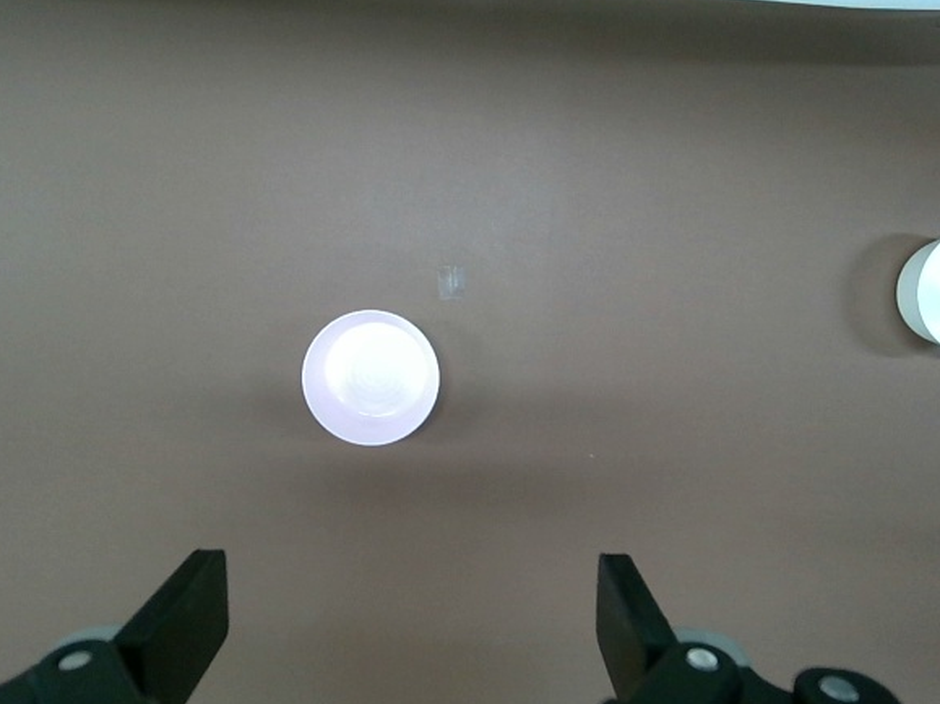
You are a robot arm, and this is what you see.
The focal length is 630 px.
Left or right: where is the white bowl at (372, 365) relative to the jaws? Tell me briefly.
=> With the gripper as reference, the white bowl at (372, 365) sits to the left.
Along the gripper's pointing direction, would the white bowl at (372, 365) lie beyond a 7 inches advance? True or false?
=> True.
